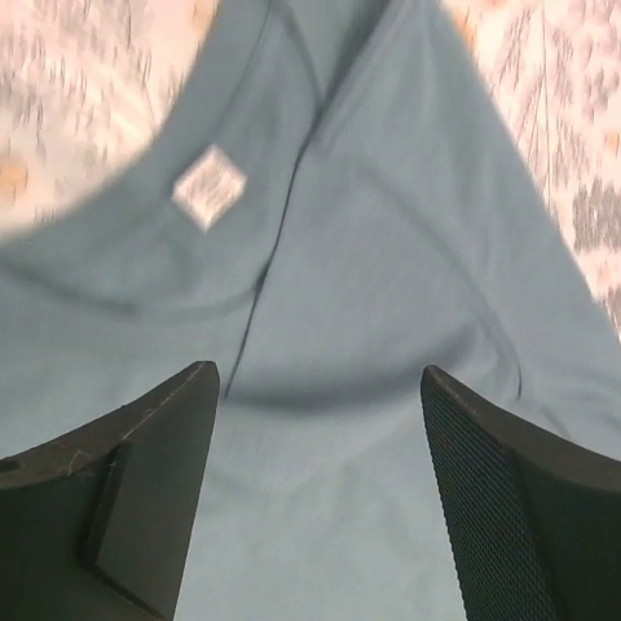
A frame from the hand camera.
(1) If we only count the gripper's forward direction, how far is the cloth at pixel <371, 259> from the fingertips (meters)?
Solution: Estimated 0.117 meters.
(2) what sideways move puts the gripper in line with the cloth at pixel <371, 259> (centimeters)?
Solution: My estimate is 2.9 centimeters right.
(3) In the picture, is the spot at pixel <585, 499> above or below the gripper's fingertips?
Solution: The spot at pixel <585, 499> appears below the gripper's fingertips in the picture.
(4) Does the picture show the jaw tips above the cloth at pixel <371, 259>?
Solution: No.
